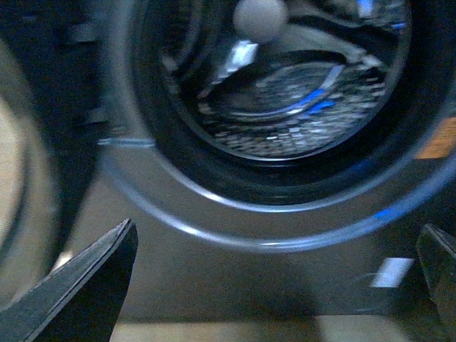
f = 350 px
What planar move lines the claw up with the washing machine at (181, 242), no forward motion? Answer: Left by 0.100 metres; down by 0.289 metres
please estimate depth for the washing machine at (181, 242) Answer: 0.524 metres
